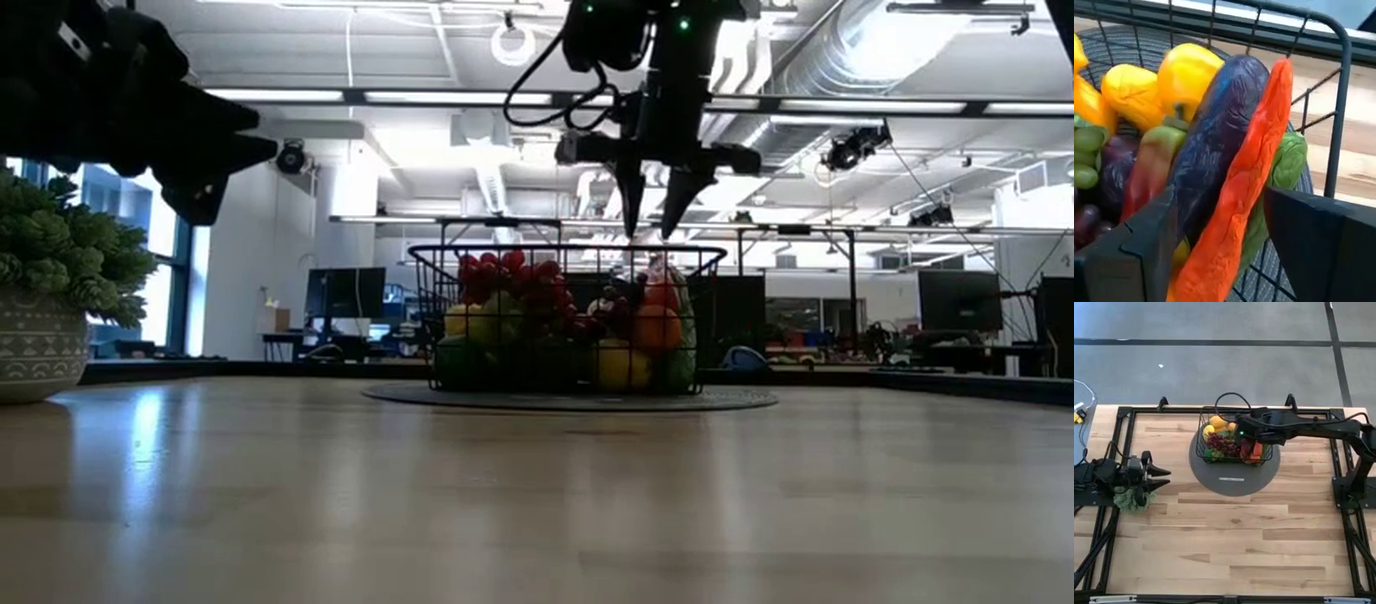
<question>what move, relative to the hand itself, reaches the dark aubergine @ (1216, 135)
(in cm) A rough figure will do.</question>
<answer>Left by 0 centimetres, up by 1 centimetre, forward by 4 centimetres.</answer>
